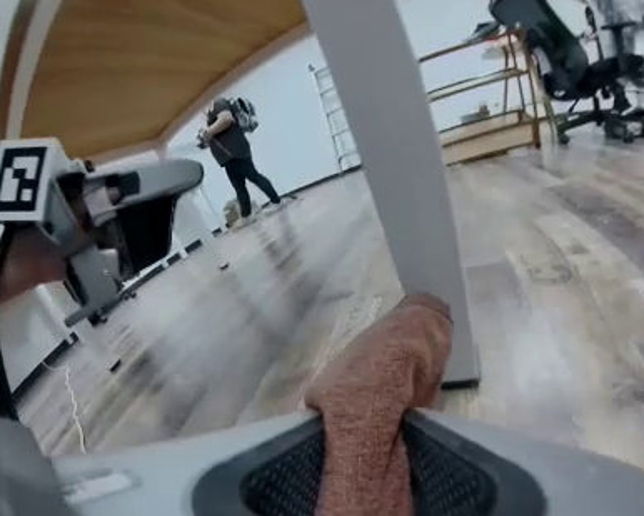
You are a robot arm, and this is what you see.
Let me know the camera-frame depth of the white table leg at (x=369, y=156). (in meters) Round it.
0.16 meters

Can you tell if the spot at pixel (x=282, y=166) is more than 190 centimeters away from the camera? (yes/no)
Yes

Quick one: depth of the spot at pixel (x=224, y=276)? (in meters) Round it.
1.16 meters

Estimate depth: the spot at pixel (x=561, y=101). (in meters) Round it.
0.93 meters

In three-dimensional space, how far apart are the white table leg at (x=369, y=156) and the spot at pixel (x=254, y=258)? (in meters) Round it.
1.13 meters

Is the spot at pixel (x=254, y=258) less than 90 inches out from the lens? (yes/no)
Yes

